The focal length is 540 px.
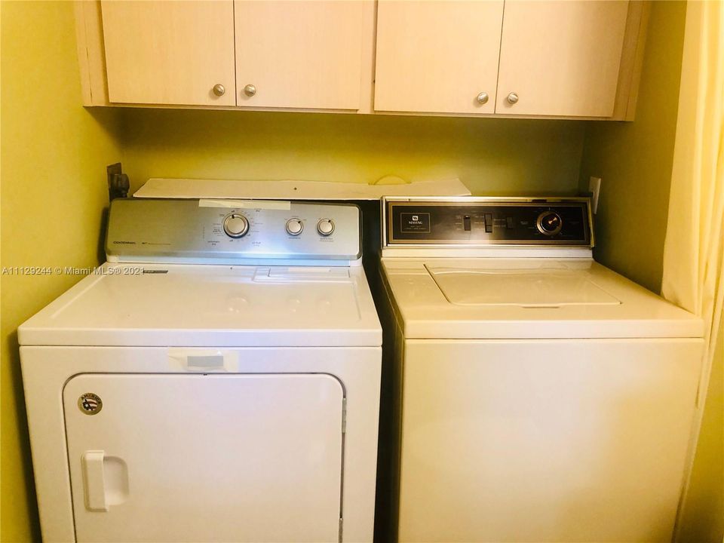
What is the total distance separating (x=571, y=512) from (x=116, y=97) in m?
1.65

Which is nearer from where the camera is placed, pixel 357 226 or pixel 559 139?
pixel 357 226

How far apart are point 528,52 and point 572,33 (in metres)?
0.14

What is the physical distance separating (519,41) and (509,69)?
80mm

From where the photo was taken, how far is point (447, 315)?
1.24m

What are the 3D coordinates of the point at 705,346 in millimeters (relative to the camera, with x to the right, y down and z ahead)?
(827, 181, 1292)

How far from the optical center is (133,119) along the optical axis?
6.11 ft

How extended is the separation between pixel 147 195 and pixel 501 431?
4.16 ft

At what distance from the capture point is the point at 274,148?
192cm

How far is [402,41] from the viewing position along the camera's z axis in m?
1.50

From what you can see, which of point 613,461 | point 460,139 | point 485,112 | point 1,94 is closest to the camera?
point 1,94

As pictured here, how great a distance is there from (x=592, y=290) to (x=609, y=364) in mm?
261

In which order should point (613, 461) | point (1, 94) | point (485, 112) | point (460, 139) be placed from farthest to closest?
point (460, 139), point (485, 112), point (613, 461), point (1, 94)

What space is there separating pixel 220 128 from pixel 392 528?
1405 mm

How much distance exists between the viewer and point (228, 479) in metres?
1.24

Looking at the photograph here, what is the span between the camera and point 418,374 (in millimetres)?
1233

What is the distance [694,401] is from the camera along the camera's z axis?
1.31 m

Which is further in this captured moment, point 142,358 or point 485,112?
point 485,112

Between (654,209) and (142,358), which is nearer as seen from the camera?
(142,358)

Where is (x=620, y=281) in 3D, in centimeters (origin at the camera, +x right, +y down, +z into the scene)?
(75, 3, 155)

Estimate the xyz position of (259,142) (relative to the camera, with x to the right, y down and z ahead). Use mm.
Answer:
(-364, -460, 1911)

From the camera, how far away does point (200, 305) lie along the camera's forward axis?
129 cm

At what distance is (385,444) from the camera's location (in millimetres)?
1713
